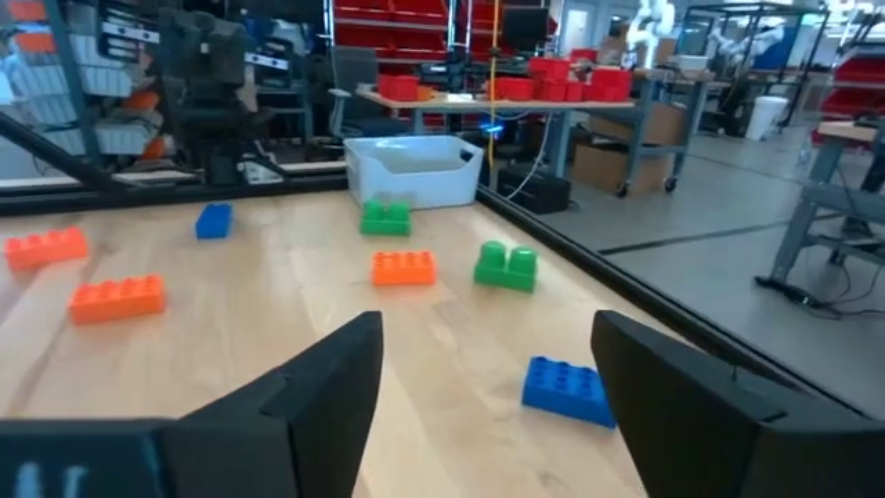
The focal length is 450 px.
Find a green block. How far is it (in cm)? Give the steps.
Pixel: (505, 271)
Edge pixels: (479, 260), (536, 271)
Size in the image = sqrt((536 - 479)^2 + (271 - 260)^2) = 58 px
Real size ≈ 5.9 cm
Depth = focal length * real size / size in the image = 450 * 5.9 / 58 = 45.8 cm
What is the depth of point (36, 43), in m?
1.98
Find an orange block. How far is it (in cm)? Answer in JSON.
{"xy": [112, 299], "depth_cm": 37.0}
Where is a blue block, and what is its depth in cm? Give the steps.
Pixel: (563, 392)
Edge pixels: (567, 415), (580, 366)
Size in the image = sqrt((580 - 567)^2 + (415 - 366)^2) = 51 px
Real size ≈ 3.5 cm
Depth = focal length * real size / size in the image = 450 * 3.5 / 51 = 30.9 cm
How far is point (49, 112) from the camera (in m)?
2.10
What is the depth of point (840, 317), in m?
2.05
